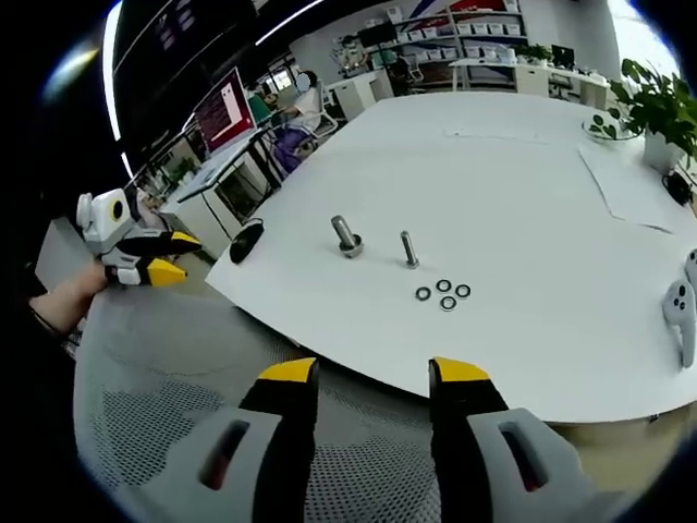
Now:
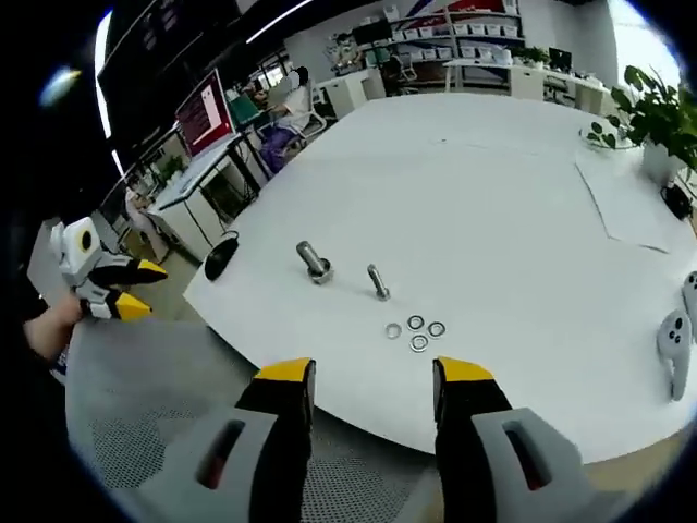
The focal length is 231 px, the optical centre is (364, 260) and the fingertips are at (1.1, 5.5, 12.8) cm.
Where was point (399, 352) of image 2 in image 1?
[428, 313]
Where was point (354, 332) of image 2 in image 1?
[385, 298]
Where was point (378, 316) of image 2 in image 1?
[408, 282]
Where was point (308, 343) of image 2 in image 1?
[339, 311]
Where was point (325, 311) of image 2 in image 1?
[354, 282]
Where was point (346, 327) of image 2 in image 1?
[378, 293]
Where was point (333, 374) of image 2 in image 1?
[365, 337]
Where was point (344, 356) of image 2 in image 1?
[374, 322]
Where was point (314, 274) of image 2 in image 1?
[345, 248]
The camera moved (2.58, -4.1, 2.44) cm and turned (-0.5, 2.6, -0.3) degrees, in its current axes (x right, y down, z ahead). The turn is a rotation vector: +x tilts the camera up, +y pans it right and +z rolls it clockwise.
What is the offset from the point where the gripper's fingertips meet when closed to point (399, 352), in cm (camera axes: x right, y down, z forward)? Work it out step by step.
Same point in image 1: (428, 313)
Lens distortion: too large to triangulate
Estimated depth ≈ 23.3 cm
Right of the camera ≈ 3.8 cm
Down from the camera ≈ 10.0 cm
Offset = (right, down, depth) - fingertips = (3.8, 10.0, 23.3) - (1.1, 5.5, 12.8) = (2.7, 4.5, 10.5) cm
If I closed now, would that point be between the fingertips? no
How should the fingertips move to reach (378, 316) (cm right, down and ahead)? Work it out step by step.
Same point in image 1: (408, 282)
Lens distortion: small
With the camera's turn undone = (408, 282) rotated by (0.5, -2.6, 0.3) degrees = (397, 280)
Parallax in y = 280 - 316 = -36 px
Pixels from centre = 280 - 260 = 20 px
Depth = (focal length × move down - pixels from centre × move ahead) / parallax = (231 × (-4.1) - 20 × 2.44) / (-36) = (-947.1 - 48.8) / (-36) = -995.9 / (-36) = 27.7 cm
Right of the camera ≈ 1.8 cm
Down from the camera ≈ 6.9 cm
Offset = (right, down, depth) - fingertips = (1.8, 6.9, 27.7) - (1.1, 5.5, 12.8) = (0.7, 1.4, 14.9) cm
If I closed now, would that point be between the fingertips? no
